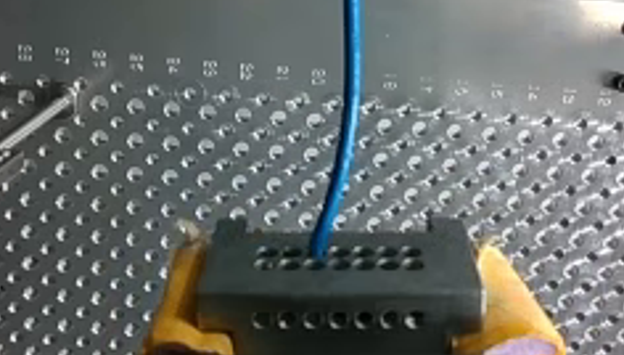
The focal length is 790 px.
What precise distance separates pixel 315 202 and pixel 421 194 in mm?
61

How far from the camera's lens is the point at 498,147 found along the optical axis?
0.450 m

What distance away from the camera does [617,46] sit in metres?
0.430

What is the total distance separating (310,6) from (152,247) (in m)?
0.169

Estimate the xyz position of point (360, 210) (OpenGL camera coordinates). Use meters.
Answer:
(0.029, -0.019, -0.465)

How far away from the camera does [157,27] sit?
43.0 centimetres

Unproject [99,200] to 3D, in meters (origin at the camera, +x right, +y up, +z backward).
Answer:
(-0.123, -0.013, -0.463)

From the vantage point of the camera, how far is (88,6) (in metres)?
0.427

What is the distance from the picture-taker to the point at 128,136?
17.69 inches

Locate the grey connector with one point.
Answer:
(339,271)

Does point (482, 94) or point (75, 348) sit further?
point (75, 348)

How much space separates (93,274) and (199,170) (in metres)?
0.092

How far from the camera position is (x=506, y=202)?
0.461m

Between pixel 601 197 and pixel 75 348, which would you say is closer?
pixel 601 197

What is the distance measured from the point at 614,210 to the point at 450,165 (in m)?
0.100

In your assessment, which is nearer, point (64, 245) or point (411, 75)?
point (411, 75)

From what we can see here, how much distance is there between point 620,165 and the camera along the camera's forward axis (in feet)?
1.485

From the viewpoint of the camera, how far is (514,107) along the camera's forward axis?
0.442 meters
